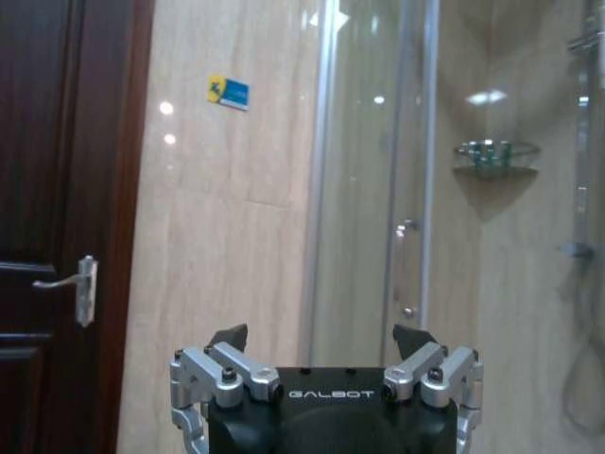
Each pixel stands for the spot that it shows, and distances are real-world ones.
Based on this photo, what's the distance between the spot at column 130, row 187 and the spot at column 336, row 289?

23.9 inches

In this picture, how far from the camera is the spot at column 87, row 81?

35.3 inches

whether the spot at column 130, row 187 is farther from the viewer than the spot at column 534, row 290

no

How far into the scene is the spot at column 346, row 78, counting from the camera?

37.2 inches

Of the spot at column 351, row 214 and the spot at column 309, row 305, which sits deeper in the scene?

the spot at column 309, row 305

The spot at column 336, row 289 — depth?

35.4 inches

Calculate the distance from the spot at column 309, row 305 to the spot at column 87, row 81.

32.9 inches

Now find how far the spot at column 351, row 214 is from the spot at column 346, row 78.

12.8 inches

